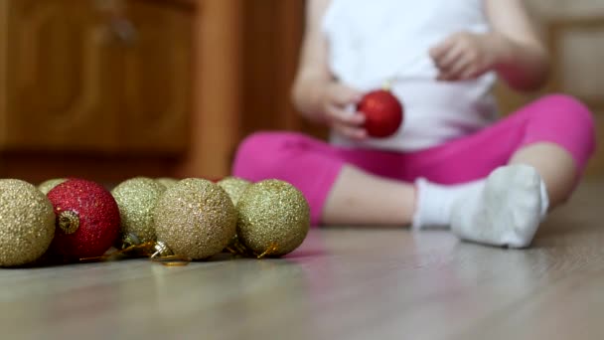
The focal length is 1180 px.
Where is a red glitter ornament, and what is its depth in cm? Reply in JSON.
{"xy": [83, 219], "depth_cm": 92.0}
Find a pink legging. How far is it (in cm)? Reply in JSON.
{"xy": [423, 163], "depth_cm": 141.4}
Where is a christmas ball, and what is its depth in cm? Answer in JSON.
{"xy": [195, 219], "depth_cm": 90.2}
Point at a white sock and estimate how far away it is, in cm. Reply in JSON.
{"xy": [503, 208], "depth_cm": 102.2}
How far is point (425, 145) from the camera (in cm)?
143.0
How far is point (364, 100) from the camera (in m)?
1.269
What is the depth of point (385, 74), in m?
1.446
